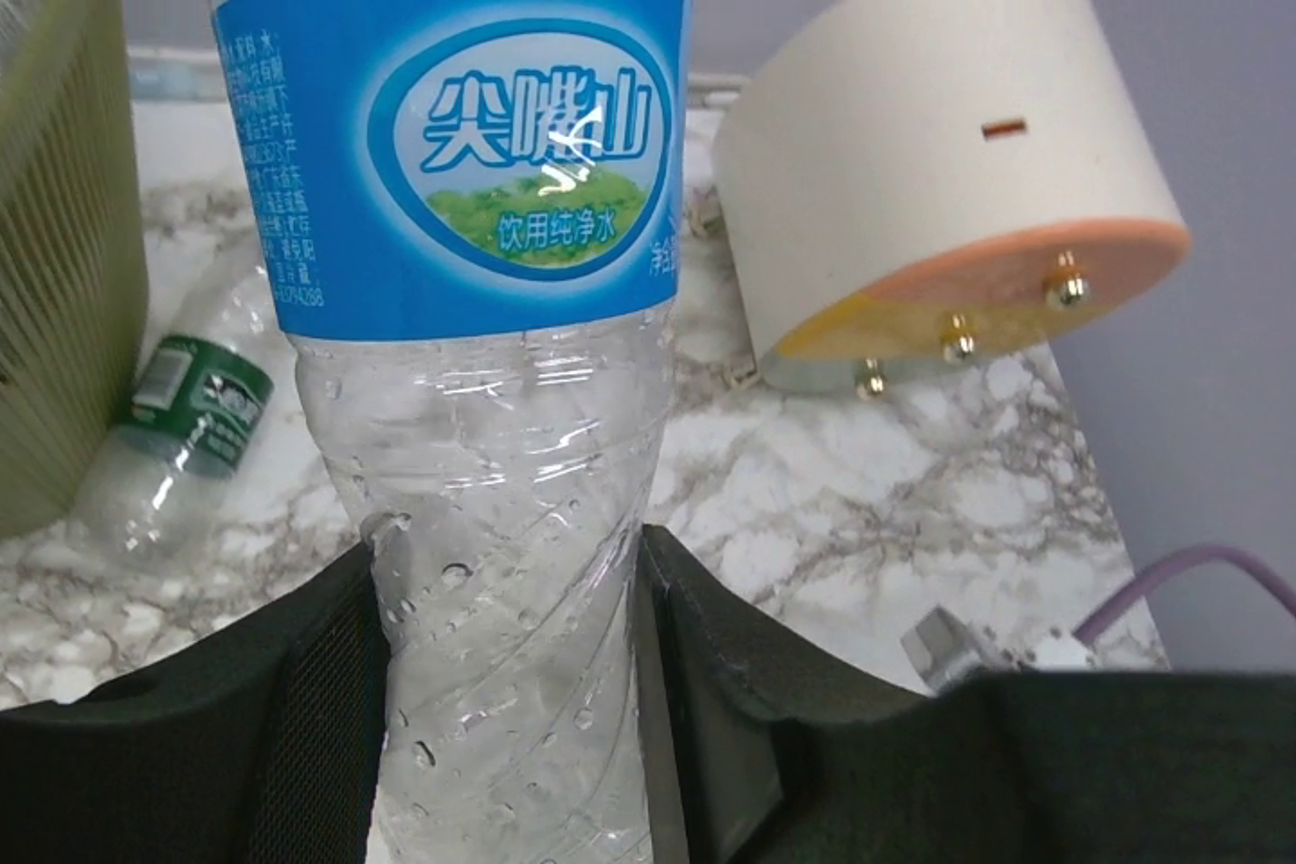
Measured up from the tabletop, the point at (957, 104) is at 9.2 in.
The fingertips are 13.1 in off the tabletop.
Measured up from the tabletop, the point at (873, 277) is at 7.3 in.
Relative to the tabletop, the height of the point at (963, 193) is 9.0 in.
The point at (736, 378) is 0.0 in above the tabletop.
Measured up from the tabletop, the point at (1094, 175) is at 10.0 in.
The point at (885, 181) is 7.9 in above the tabletop.
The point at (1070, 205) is 9.9 in above the tabletop.
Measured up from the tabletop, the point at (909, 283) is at 7.6 in.
